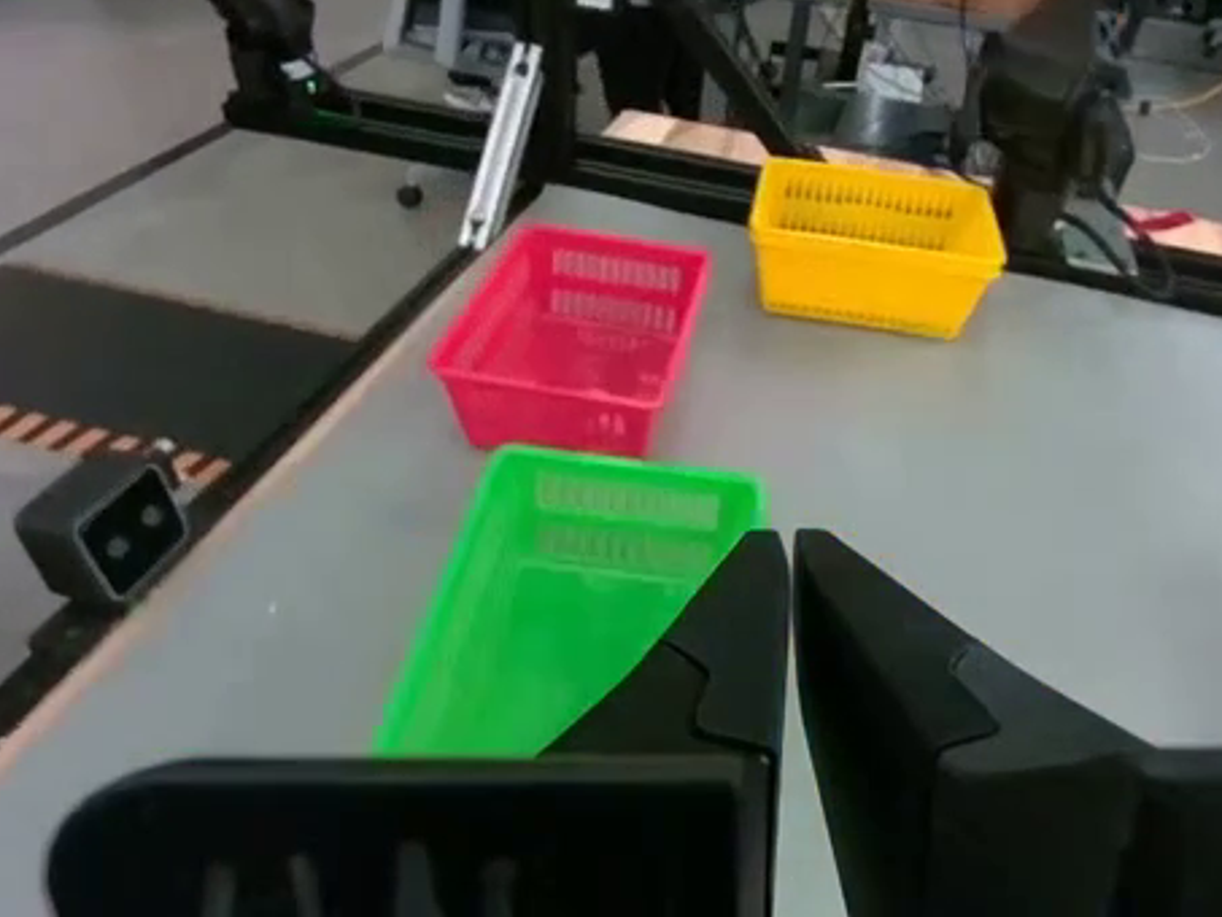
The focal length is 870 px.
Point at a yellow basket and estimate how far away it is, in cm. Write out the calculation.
Location: (851, 246)
Opposite edges: (752, 230), (1003, 266)
Size in the image = sqrt((1003 - 752)**2 + (266 - 230)**2) = 254 px
Real size ~ 14.9 cm
Distance from the camera = focal length * real size / size in the image = 870 * 14.9 / 254 = 51.0 cm
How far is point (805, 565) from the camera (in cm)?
9.4
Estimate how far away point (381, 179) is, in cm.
243.9
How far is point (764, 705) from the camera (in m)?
0.064
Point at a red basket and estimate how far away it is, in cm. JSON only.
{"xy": [557, 357], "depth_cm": 50.4}
